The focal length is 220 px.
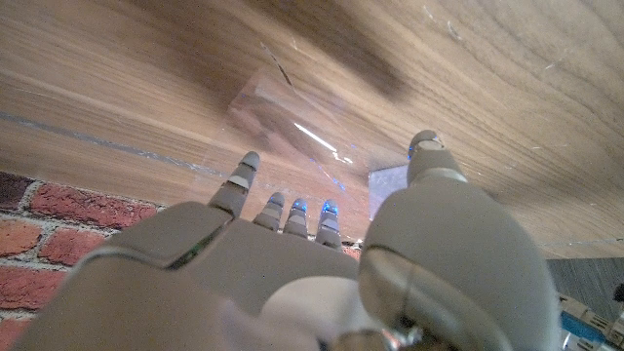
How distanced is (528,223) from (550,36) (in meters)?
0.395

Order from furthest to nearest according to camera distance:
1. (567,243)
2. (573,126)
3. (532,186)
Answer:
(567,243) > (532,186) > (573,126)

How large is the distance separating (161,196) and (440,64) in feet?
1.582

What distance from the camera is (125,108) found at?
190 millimetres

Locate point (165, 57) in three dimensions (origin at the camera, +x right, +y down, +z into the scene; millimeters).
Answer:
(-97, -75, 139)

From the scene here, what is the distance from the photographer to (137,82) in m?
0.162

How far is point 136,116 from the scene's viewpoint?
0.653 feet

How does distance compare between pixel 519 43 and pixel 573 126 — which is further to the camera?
pixel 573 126

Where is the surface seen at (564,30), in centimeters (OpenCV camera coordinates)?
(12.1, -6.9, 10.6)

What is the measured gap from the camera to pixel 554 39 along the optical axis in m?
0.110

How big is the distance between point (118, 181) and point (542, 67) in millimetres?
524

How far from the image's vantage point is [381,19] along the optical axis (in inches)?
4.28

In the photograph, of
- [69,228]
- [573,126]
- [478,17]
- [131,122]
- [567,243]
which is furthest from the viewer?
[567,243]

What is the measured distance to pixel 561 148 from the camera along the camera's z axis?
186 mm

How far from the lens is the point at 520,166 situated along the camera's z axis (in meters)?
0.217

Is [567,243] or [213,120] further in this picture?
[567,243]

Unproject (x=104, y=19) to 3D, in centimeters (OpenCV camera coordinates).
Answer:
(-11.8, -8.4, 12.1)

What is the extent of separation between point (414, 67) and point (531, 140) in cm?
13.4

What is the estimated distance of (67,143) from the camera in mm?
258

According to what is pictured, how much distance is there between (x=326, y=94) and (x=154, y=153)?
0.758 ft

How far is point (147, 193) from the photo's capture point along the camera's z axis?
41.0 centimetres

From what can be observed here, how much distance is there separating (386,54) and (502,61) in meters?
0.065

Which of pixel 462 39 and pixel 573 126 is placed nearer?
pixel 462 39
